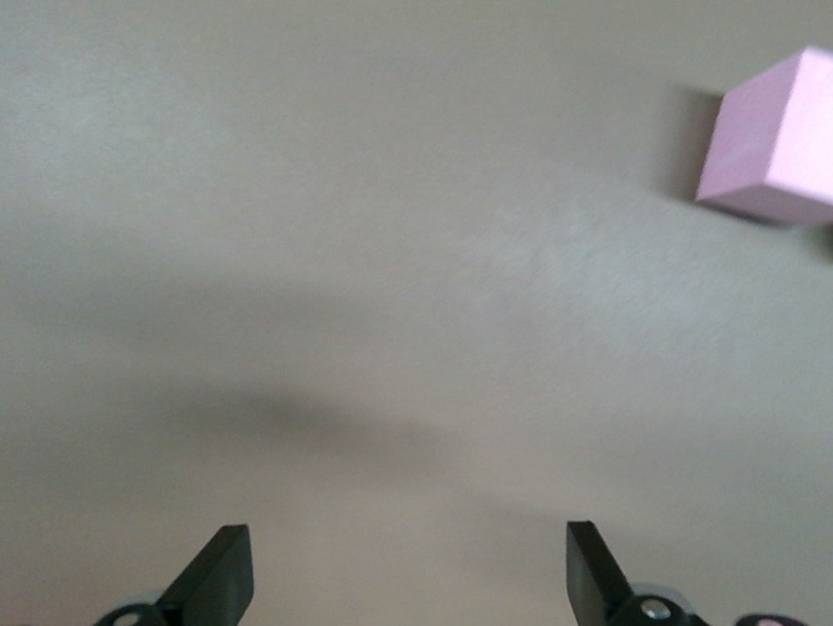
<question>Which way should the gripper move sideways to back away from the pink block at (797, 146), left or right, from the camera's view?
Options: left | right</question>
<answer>left</answer>
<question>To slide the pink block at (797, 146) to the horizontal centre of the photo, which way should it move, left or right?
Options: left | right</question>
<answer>left</answer>
